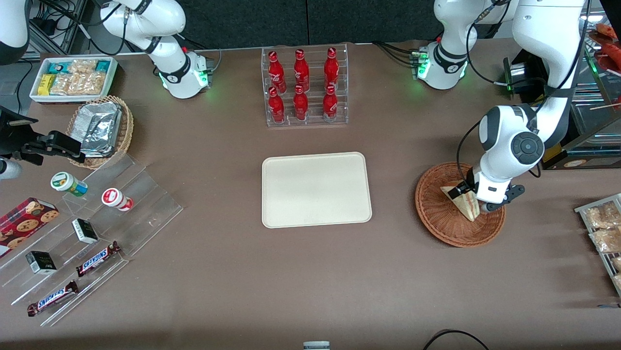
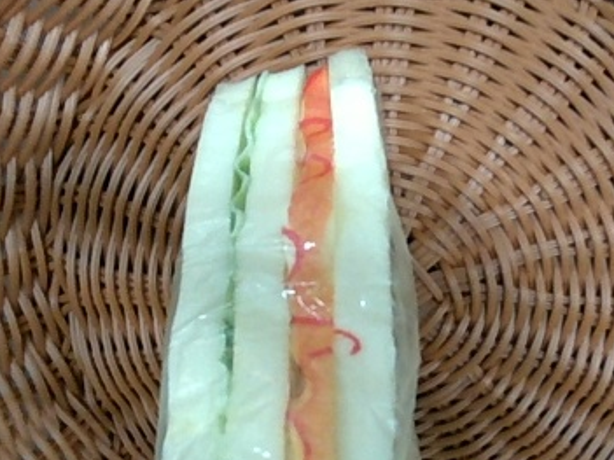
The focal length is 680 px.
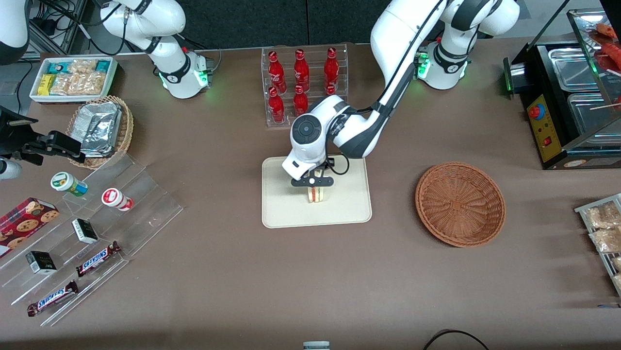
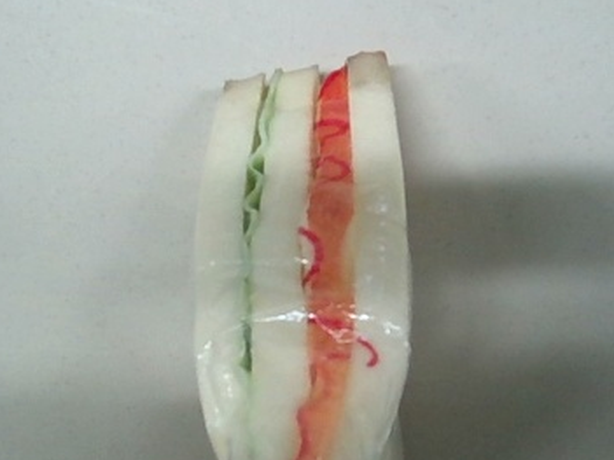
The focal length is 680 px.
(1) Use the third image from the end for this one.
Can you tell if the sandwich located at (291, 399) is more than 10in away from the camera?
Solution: nope
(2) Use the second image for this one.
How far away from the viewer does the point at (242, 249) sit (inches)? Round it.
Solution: about 6in
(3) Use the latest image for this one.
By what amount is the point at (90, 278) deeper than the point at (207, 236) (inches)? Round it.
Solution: about 3in
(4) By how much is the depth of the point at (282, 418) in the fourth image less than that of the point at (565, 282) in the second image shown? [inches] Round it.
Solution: 3in
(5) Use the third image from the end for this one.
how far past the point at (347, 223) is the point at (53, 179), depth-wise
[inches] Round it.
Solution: about 3in
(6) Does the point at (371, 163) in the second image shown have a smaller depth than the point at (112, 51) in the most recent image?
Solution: yep
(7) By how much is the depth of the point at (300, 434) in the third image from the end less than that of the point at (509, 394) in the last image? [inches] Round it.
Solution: 4in
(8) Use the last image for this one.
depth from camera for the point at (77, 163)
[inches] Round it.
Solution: about 8in
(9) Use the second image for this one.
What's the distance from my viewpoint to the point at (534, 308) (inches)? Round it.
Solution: about 8in
